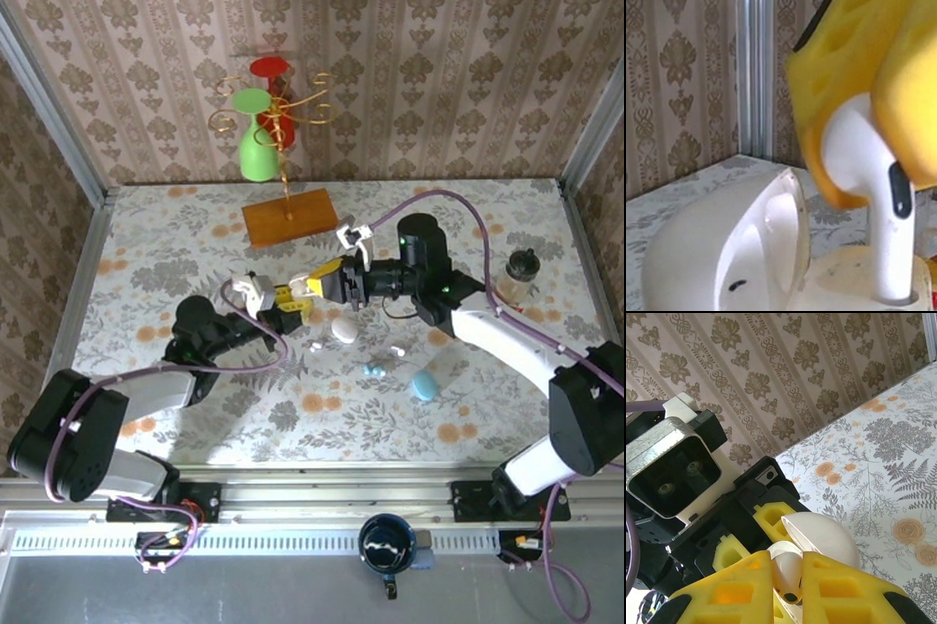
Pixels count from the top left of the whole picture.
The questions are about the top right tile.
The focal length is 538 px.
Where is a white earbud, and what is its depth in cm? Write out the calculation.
Pixel: (864, 165)
Edges: (839, 106), (912, 284)
Span in pixels = sqrt((912 - 839)^2 + (284 - 106)^2) = 192 px
Actual span ≈ 2.8 cm
Depth = focal length * actual span / span in pixels = 538 * 2.8 / 192 = 7.8 cm
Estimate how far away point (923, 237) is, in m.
0.621
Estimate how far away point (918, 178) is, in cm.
7.5
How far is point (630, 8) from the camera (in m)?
0.630
